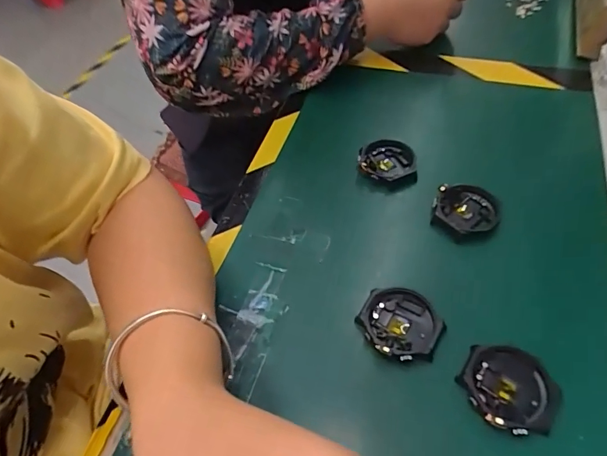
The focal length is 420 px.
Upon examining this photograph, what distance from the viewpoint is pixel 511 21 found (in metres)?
0.521

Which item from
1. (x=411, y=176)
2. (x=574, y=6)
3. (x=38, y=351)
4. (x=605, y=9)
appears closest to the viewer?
(x=38, y=351)

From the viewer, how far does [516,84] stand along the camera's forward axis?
0.438m

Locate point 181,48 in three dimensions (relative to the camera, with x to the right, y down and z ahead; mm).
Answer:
(-116, -171, 398)

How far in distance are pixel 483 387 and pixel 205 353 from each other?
0.556 feet

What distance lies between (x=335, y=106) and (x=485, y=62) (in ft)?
0.564

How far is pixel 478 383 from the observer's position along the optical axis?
0.841ft

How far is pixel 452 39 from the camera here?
0.510 metres

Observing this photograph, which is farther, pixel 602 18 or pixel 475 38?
pixel 475 38

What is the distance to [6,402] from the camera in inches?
9.44

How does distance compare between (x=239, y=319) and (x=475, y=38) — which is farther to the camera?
(x=475, y=38)

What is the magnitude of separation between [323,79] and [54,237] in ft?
0.974

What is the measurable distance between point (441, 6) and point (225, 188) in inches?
15.28

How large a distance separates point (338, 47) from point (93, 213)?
0.286 metres

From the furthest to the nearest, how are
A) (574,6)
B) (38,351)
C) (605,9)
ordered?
(574,6), (605,9), (38,351)

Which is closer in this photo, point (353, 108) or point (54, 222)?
point (54, 222)

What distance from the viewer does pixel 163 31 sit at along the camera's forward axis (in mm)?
394

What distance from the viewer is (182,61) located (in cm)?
40.3

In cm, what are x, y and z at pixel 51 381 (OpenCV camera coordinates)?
(-19.0, 11.6, 31.5)

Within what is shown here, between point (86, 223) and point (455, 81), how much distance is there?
39.0 centimetres

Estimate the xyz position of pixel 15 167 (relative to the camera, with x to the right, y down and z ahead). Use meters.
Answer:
(-0.156, -0.033, 0.227)

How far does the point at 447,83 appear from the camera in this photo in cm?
45.5

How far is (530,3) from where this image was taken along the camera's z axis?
21.00 inches
